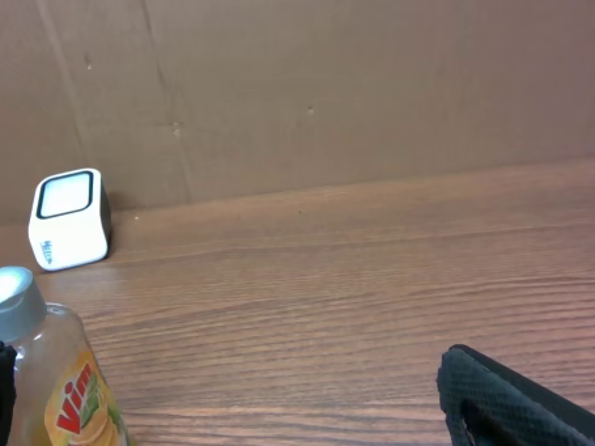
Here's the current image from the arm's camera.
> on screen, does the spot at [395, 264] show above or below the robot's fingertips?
above
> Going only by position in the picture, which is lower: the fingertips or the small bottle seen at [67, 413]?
the small bottle seen at [67, 413]
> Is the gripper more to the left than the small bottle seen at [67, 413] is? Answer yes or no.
no
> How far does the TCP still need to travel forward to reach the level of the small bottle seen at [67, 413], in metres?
0.08
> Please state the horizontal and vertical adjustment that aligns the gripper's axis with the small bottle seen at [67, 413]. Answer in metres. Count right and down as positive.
(-0.09, 0.11)
